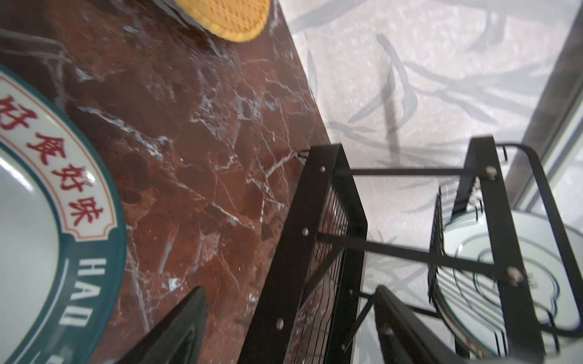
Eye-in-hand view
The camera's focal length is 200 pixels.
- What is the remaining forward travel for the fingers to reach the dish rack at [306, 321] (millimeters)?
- 169 millimetres
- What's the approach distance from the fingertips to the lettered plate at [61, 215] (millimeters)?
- 30 millimetres
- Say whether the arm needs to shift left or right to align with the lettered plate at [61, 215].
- Left
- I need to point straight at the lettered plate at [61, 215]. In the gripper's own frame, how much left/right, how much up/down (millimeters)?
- Left by 126 millimetres; up by 21 millimetres
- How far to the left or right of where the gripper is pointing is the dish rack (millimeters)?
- Right by 31 millimetres
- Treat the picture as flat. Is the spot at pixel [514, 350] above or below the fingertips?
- Below
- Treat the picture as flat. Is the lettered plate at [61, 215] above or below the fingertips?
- Above
